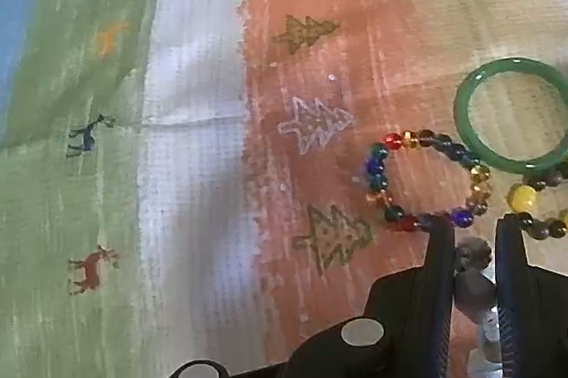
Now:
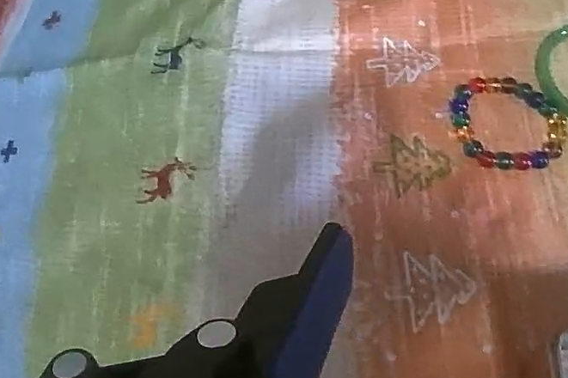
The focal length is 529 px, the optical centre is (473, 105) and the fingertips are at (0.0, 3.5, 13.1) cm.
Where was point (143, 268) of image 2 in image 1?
[84, 364]
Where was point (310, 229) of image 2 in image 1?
[234, 318]
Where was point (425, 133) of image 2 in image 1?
[343, 201]
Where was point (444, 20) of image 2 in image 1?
[356, 71]
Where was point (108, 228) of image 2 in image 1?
[45, 323]
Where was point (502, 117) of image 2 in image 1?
[422, 174]
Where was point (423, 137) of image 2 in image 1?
[341, 205]
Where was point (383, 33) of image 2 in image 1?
[293, 92]
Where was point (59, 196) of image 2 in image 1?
out of view
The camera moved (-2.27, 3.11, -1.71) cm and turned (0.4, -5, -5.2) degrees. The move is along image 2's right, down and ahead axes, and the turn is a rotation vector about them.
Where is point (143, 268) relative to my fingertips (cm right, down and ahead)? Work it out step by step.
Match in image 1: (84, 364)
Lens distortion: too large to triangulate
Depth by eye ≈ 22.1 cm
Right of the camera ≈ -16.7 cm
Down from the camera ≈ 8.3 cm
Offset = (right, down, depth) - fingertips = (-16.7, 8.3, 22.1) - (0.0, 3.5, 13.1) = (-16.7, 4.8, 9.0) cm
Would closing now pinch that exact spot? no
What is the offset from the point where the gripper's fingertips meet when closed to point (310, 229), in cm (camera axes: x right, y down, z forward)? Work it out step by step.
Match in image 1: (234, 318)
Lens distortion: too large to triangulate
Depth by eye ≈ 24.4 cm
Right of the camera ≈ -7.9 cm
Down from the camera ≈ 6.1 cm
Offset = (right, down, depth) - fingertips = (-7.9, 6.1, 24.4) - (0.0, 3.5, 13.1) = (-7.9, 2.6, 11.3) cm
Would closing now pinch that exact spot? no
